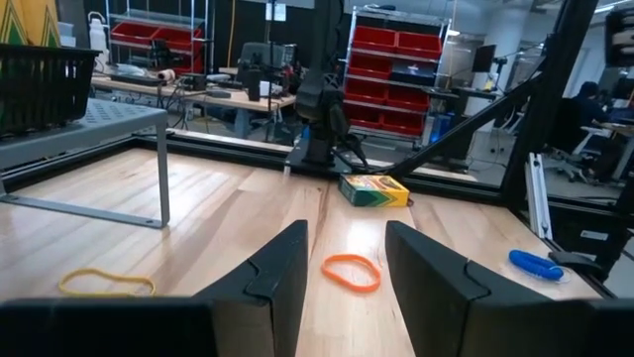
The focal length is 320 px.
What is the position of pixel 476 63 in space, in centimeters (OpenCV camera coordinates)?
(178.8, -133.6, 361.9)

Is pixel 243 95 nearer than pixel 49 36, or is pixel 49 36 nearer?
pixel 49 36

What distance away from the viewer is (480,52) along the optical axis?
3.562 metres

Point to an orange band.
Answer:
(351, 272)

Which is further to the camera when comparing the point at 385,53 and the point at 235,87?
the point at 385,53

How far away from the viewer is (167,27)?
13.784 feet

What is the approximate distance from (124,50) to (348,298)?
4657 millimetres

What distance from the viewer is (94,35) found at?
7.187ft

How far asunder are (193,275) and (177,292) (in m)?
0.026

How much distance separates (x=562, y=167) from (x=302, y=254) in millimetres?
4426

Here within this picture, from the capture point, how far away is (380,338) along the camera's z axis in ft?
0.861

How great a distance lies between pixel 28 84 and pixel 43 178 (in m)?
0.338

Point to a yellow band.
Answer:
[105, 284]

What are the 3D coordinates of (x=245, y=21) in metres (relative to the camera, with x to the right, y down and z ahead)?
(-0.995, -2.141, 4.265)

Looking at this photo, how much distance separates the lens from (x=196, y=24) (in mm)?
4269

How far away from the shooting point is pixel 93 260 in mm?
306

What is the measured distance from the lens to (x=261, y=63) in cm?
239.1

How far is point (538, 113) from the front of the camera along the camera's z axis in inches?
21.04

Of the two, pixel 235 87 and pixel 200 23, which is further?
pixel 200 23
